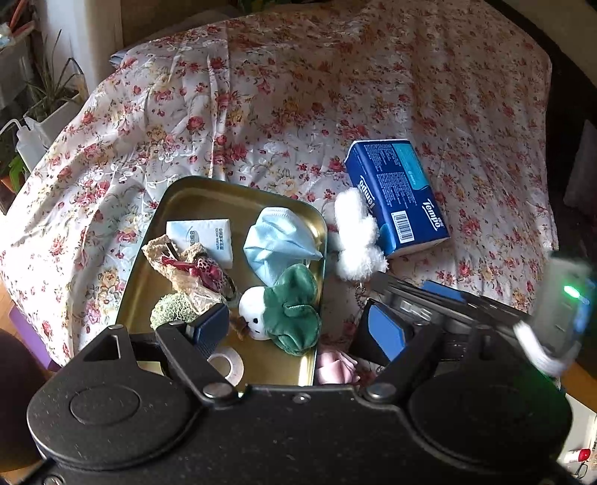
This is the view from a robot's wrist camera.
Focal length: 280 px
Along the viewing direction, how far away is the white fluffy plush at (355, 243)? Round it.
12 in.
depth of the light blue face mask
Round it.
12 in.
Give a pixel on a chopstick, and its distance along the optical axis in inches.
I can't spot any chopstick.
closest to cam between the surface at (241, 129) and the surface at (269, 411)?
The surface at (269, 411).
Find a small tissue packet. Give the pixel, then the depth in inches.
(205, 238), 11 in
